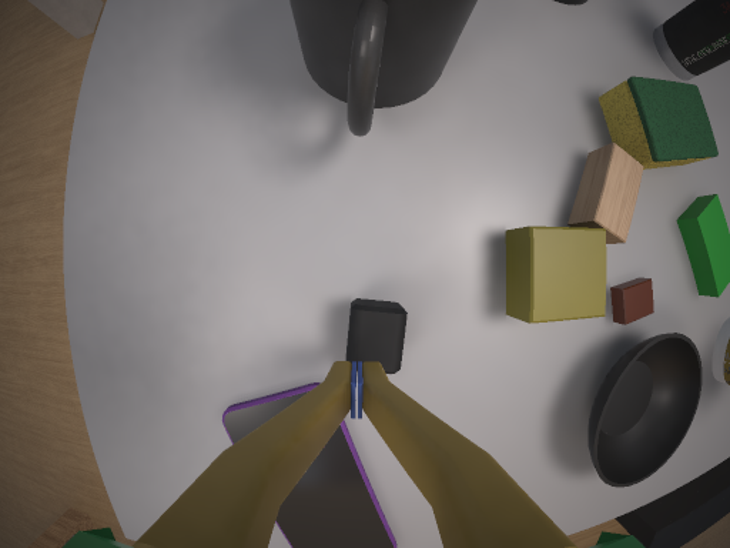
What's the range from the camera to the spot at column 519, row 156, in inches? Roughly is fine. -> 8 inches
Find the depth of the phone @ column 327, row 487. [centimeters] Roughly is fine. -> 19 centimeters
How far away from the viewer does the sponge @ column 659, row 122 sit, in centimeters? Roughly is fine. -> 15 centimeters
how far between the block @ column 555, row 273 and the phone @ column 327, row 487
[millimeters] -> 180 millimeters
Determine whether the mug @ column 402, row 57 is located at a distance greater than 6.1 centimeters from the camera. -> Yes
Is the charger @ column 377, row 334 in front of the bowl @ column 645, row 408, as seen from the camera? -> Yes
